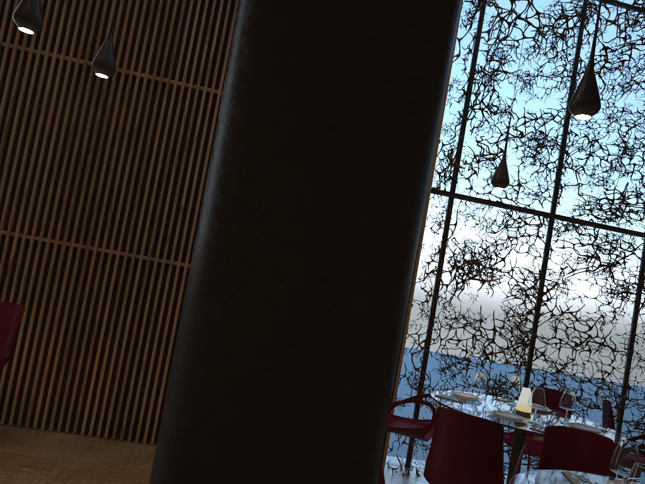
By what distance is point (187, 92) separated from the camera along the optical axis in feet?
20.0

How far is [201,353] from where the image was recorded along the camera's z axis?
2.10 ft

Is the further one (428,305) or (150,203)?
(428,305)

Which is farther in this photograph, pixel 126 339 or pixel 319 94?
pixel 126 339

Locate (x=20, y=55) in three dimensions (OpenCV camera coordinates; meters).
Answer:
(-3.14, -2.10, 5.80)

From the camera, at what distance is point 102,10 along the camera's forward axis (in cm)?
599

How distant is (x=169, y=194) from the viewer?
5978mm

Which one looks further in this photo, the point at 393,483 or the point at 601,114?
the point at 601,114

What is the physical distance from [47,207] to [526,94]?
5.75m

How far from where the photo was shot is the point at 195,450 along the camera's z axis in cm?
62

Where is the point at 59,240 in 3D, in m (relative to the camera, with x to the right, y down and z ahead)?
(-2.76, -0.17, 5.85)

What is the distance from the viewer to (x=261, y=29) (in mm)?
659

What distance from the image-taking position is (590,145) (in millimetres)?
6784

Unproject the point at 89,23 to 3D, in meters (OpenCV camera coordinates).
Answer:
(-2.49, -2.50, 5.97)

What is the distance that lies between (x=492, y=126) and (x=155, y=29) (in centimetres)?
417

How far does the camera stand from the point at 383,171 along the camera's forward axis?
2.10 ft

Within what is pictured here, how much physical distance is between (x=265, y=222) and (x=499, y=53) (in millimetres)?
7058

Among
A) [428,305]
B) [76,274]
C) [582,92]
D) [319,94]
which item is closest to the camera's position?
[319,94]

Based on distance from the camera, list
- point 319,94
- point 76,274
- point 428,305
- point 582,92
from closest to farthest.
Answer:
point 319,94, point 582,92, point 76,274, point 428,305

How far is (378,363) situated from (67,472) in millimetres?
4992

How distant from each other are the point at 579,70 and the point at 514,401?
404 centimetres

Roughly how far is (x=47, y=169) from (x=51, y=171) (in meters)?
0.06

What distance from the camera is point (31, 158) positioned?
5786 mm
